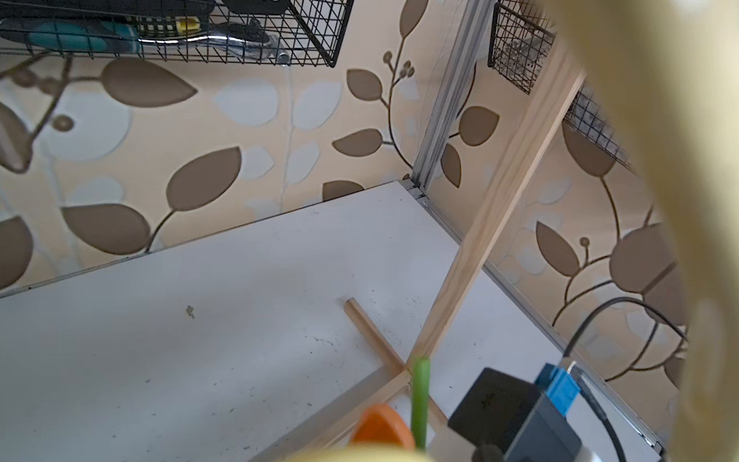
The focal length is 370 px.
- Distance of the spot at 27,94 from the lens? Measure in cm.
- Approximately 40 centimetres.
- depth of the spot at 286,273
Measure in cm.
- Roughly 58 centimetres.
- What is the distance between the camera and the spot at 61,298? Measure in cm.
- Maybe 49 centimetres.
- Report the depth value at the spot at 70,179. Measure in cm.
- 47 centimetres or so.
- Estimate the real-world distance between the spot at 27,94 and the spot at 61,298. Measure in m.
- 0.22 metres
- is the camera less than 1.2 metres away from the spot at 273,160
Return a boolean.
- true
